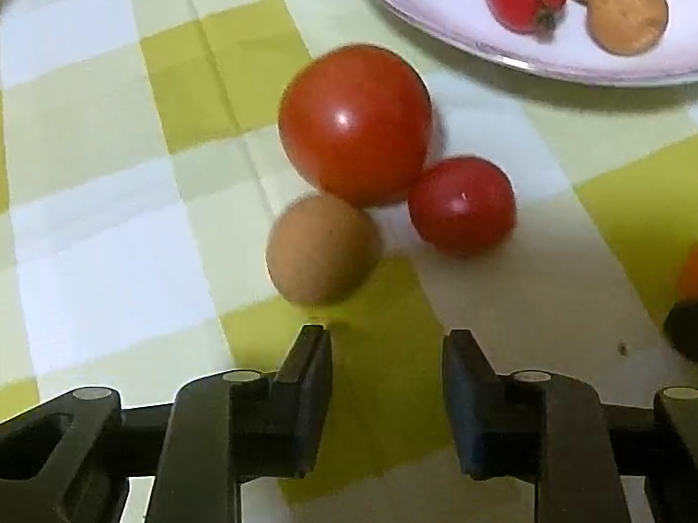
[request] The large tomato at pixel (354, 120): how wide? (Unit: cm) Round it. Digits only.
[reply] 4
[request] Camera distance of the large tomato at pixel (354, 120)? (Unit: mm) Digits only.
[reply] 176
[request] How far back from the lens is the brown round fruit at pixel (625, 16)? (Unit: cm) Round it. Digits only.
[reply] 21
